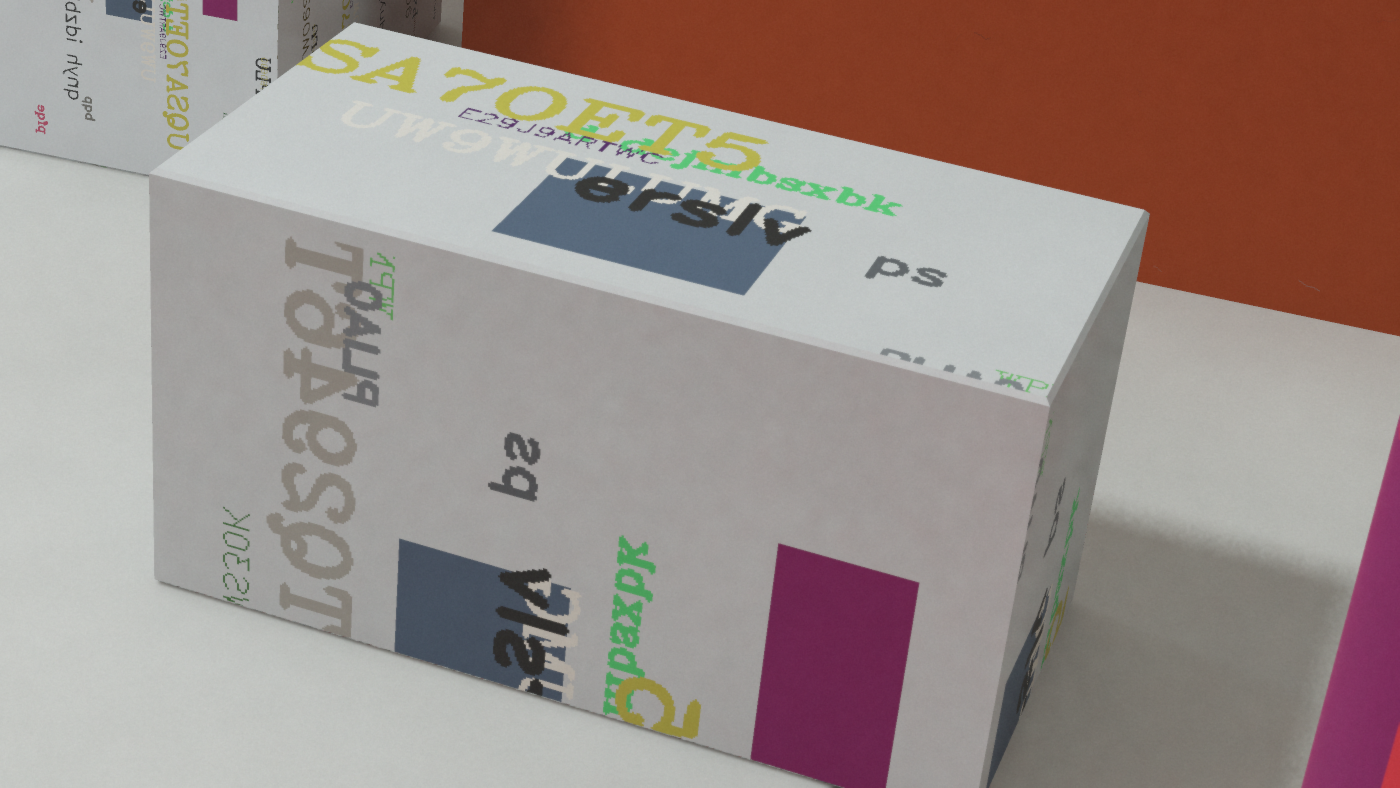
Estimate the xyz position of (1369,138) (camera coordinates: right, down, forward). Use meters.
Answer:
(0.130, -0.050, 0.515)

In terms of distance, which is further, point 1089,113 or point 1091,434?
point 1089,113

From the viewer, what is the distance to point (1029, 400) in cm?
35.0

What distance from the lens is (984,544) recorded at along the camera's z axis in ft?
1.189

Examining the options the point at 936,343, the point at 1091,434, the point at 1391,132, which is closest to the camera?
the point at 936,343

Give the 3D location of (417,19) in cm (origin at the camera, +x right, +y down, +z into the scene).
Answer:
(-6.5, -8.6, 60.5)

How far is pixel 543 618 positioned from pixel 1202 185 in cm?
19.7

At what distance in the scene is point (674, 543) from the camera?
1.249 feet

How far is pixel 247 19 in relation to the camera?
0.518 metres

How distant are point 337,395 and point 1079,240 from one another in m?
0.112

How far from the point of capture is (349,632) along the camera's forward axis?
0.410 m

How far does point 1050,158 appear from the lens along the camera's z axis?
535mm

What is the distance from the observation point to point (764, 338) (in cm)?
36.0

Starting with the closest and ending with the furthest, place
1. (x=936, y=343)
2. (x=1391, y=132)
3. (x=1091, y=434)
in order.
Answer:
1. (x=936, y=343)
2. (x=1091, y=434)
3. (x=1391, y=132)

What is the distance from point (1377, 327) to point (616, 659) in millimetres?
210

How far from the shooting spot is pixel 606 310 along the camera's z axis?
14.43 inches

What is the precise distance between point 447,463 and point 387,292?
0.028 m

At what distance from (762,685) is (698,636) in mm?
12

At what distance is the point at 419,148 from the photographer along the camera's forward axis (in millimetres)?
397

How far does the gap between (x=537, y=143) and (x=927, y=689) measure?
0.333 feet

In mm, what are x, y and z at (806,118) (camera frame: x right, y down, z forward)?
(22, -57, 545)

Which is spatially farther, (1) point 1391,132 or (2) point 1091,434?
(1) point 1391,132
